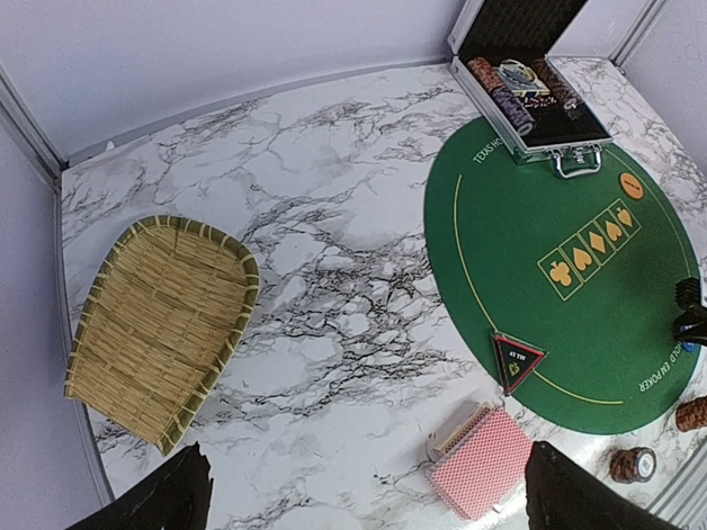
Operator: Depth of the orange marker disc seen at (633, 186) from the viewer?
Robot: About 0.489 meters
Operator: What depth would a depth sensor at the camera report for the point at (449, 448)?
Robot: About 0.304 meters
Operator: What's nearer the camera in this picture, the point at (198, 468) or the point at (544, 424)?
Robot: The point at (198, 468)
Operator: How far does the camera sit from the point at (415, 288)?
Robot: About 0.386 meters
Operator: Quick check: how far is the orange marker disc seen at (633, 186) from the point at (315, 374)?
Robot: About 0.557 meters
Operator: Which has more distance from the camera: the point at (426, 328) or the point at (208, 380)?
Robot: The point at (426, 328)
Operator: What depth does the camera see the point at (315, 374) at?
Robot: About 0.342 meters
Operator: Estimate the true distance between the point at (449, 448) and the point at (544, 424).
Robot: About 0.116 meters
